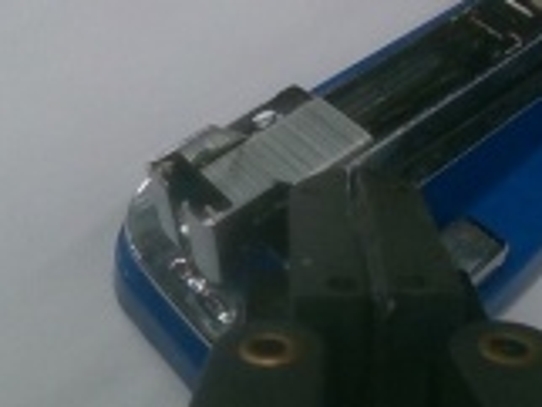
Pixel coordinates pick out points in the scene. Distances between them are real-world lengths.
- What's the distance between the spot at pixel x=345, y=146 and the spot at pixel x=469, y=129? A rough figure will do.
- 0.03 m
- Depth estimate for the spot at pixel x=267, y=31, please. A rough figure will do.
- 0.18 m
- Compute the norm of the vector from the spot at pixel x=190, y=119 to the spot at pixel x=402, y=139. A rough figure will do.
- 0.06 m
- Is the spot at pixel x=190, y=119 further back in the scene than the spot at pixel x=402, y=139?
- yes
- Which of the spot at pixel x=469, y=129 and the spot at pixel x=345, y=146 is at the front, depth-wise?
- the spot at pixel x=345, y=146
- Is the spot at pixel x=442, y=371 more distant from the camera than 0.04 m?
- yes
- What's the distance to the spot at pixel x=301, y=139 from the camera position? A rough figure will do.
- 0.10 m
- Between the spot at pixel x=301, y=139 and the spot at pixel x=267, y=31, what's the distance? A rough figure will do.
- 0.09 m
